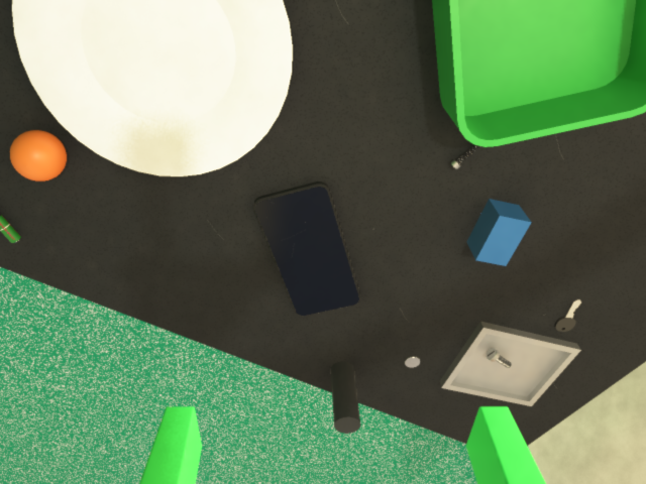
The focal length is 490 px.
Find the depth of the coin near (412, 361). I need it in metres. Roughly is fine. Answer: It's roughly 0.60 metres from the lens.
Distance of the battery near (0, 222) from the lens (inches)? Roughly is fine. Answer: Somewhere near 18 inches.
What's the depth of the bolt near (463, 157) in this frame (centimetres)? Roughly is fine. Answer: Depth: 44 centimetres.
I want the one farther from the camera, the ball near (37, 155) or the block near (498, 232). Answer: The block is the farther one.
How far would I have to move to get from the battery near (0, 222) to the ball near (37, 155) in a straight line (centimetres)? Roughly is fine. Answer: Straight line: 11 centimetres.
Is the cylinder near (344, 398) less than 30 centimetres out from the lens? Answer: no
